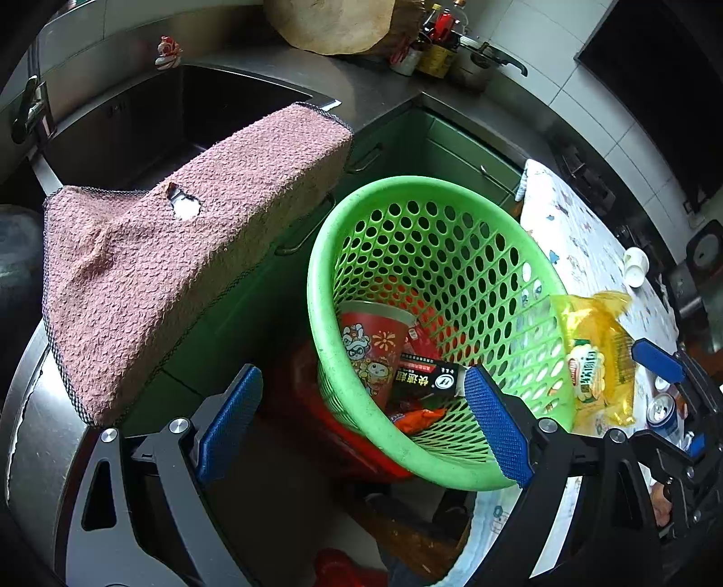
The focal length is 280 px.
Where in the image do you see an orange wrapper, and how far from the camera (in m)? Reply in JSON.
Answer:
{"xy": [417, 417], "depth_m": 0.319}

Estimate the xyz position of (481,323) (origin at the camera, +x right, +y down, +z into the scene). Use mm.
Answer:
(156, 42, 349)

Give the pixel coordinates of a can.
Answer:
(662, 413)

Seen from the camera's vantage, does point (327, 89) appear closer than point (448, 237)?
No

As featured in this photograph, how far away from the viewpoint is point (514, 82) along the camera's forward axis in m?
0.71

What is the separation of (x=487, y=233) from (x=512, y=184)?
429 millimetres

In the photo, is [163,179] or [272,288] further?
[163,179]

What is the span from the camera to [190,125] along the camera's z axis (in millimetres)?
429

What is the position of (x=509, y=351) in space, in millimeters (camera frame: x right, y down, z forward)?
(176, 72, 301)

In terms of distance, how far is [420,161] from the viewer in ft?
2.16

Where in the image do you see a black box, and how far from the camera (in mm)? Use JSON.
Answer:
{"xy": [427, 377], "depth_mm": 329}

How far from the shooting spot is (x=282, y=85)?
32.8 centimetres

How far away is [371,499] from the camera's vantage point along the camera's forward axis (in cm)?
65.6

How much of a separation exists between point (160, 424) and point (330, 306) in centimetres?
21.9

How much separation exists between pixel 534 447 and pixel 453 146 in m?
0.68

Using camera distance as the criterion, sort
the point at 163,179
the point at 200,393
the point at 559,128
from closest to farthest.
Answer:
1. the point at 200,393
2. the point at 163,179
3. the point at 559,128

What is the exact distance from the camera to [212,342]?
0.796 feet

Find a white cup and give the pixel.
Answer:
[635, 267]

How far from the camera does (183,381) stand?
218 mm

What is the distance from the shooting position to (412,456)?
123 mm

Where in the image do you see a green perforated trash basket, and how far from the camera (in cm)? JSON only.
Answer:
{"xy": [452, 252], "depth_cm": 32.1}

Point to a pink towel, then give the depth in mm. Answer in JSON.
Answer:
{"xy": [180, 252], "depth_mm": 164}

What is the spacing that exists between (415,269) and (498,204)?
0.46 meters
